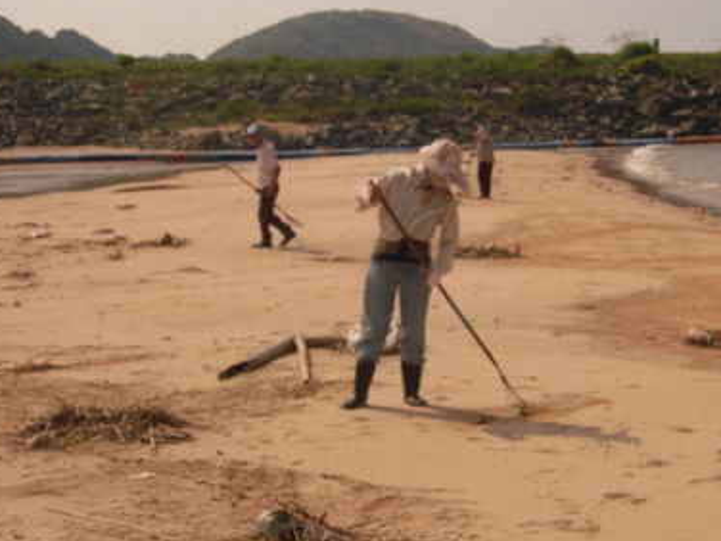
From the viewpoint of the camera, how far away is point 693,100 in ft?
184

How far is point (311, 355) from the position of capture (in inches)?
375

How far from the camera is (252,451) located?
7029 millimetres

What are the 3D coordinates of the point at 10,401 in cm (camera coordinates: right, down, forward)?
(-234, 88, 820)

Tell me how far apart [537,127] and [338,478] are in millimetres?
46599

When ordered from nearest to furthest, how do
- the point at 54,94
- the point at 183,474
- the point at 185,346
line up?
the point at 183,474, the point at 185,346, the point at 54,94

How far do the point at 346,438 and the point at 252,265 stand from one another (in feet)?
25.2

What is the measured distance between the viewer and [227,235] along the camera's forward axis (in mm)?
18288

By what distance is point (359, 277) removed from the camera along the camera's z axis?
1354cm

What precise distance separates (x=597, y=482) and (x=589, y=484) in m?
0.05

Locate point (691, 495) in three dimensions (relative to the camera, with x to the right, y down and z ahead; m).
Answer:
(1.62, 1.11, 5.95)

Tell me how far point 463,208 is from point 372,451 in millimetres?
15280

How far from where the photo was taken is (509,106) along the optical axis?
2148 inches

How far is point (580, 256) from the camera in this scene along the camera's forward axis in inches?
616

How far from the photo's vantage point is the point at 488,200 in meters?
23.2

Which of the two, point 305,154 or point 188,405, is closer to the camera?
point 188,405

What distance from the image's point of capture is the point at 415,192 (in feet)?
25.8

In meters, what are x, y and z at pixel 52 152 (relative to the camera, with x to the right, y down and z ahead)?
(-11.78, -4.52, 46.54)

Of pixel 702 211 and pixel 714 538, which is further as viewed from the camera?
pixel 702 211

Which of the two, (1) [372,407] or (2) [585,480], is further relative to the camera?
(1) [372,407]

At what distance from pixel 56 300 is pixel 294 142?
34279 millimetres

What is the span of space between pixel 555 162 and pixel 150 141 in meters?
18.4

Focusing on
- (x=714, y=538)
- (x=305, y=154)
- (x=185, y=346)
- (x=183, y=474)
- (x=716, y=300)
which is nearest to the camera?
(x=714, y=538)
